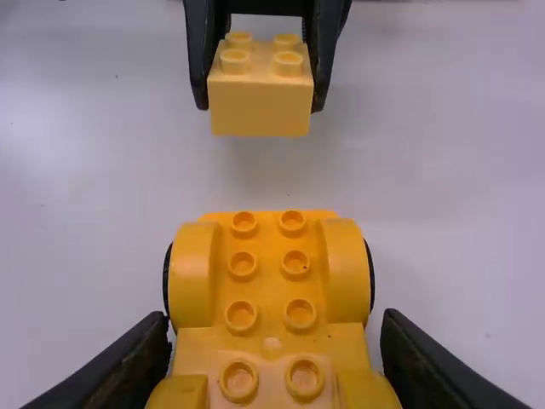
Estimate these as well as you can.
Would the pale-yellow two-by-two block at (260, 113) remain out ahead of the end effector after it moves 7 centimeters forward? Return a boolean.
False
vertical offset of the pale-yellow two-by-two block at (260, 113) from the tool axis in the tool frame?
5.4 centimeters up
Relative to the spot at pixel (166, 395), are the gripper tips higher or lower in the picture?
Higher
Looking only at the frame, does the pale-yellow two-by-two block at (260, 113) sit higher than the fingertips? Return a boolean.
True
